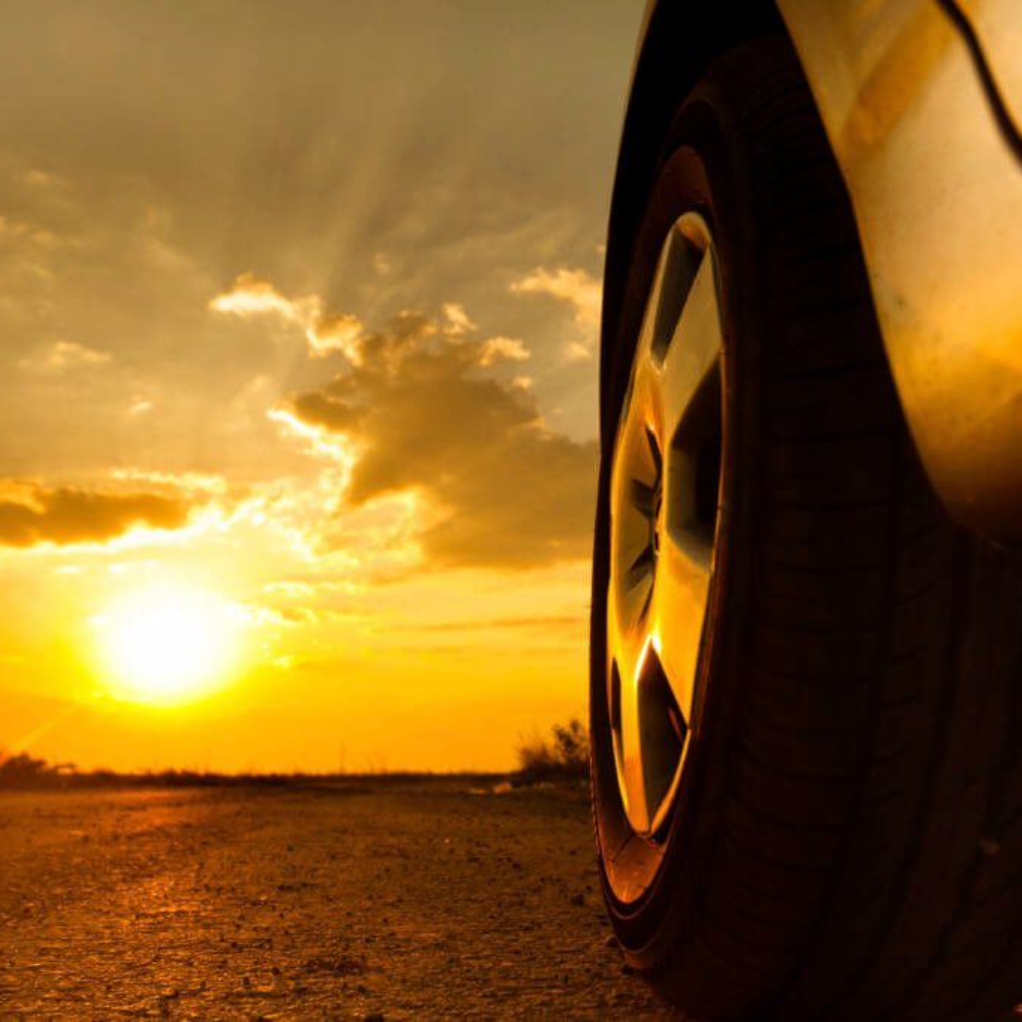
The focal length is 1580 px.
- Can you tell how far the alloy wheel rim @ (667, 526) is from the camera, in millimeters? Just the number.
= 995
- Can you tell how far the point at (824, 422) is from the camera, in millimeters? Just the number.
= 794
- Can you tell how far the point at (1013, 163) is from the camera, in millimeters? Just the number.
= 613
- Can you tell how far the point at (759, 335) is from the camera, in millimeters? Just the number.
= 812
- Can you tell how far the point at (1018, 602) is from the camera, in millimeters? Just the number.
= 789
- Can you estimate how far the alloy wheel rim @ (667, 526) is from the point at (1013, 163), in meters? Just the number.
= 0.418
